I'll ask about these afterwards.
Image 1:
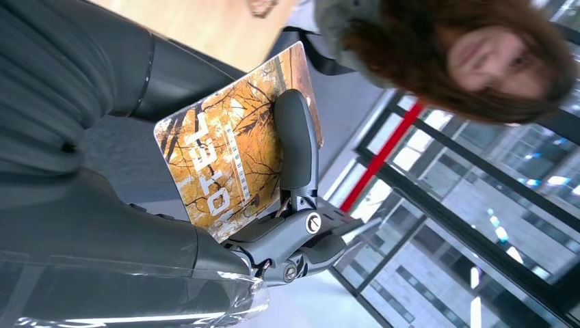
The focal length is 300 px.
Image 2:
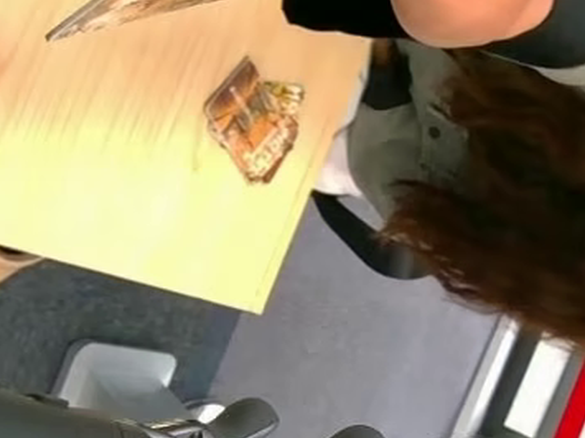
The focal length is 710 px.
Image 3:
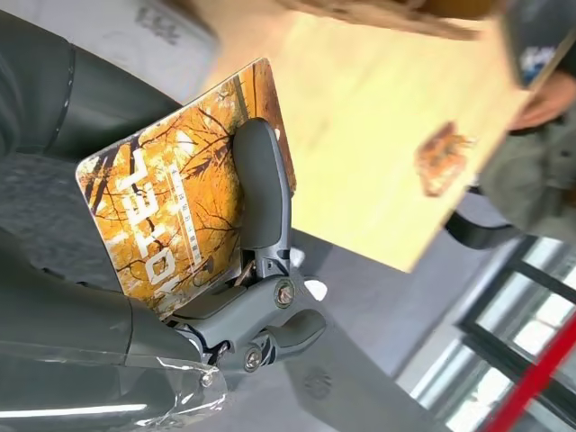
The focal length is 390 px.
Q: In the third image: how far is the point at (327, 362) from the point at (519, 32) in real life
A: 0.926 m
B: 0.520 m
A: A
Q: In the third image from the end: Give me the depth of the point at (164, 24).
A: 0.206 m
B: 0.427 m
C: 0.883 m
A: B
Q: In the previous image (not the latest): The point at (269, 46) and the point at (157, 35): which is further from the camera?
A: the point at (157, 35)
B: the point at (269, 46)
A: B
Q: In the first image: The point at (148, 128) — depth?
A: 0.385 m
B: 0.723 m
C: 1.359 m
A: C
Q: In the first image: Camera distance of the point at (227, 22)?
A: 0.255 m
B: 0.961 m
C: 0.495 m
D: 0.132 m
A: C
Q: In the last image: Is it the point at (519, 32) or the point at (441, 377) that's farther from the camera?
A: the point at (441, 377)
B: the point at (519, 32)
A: A
